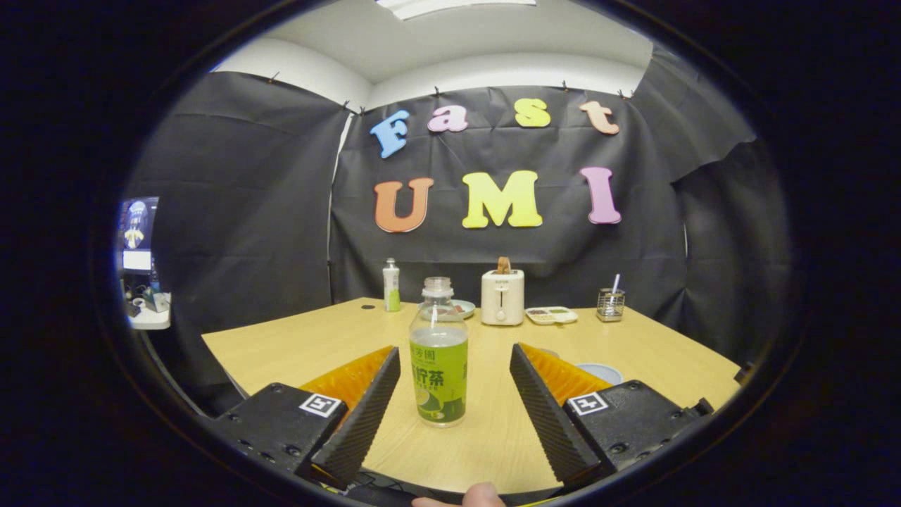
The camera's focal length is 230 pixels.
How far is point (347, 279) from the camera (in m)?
1.098
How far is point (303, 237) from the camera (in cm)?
96.4
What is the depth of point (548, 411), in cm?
7.1
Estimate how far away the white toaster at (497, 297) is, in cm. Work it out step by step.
Actual size ≈ 12.2 cm
Opposite edges: (481, 297), (524, 297)
Apparent size = 524 − 481 = 43 px
Distance = focal length × actual size / apparent size = 230 × 12.2 / 43 = 65.3 cm
